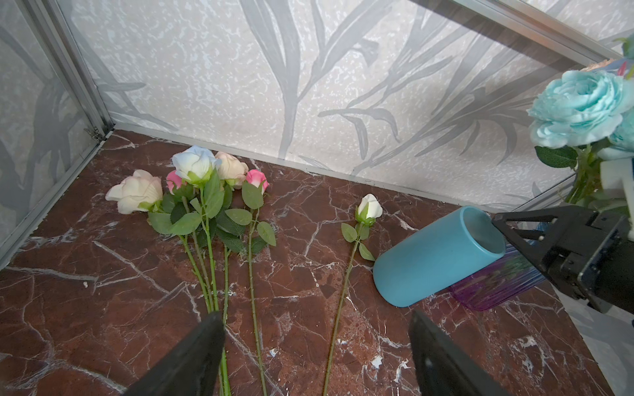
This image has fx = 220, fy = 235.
To center on the bouquet located at (564, 131), the arm must translate right.
The lateral correction needed for the blue cylinder is to the right.
In the wrist view, the vertical jog that puts the tool tip in line with the bouquet located at (564, 131) is 4.3 cm up.
Compared with the jaws, the rose located at (137, 193) is off to the left.
Counting only the direction the gripper points, the bouquet located at (564, 131) is ahead of the jaw tips by 16.6 cm.
The axial distance from the jaws to the blue cylinder is 17.7 cm.
The forward distance from the fingertips along the tool axis to the rose located at (137, 193) is 26.2 cm.
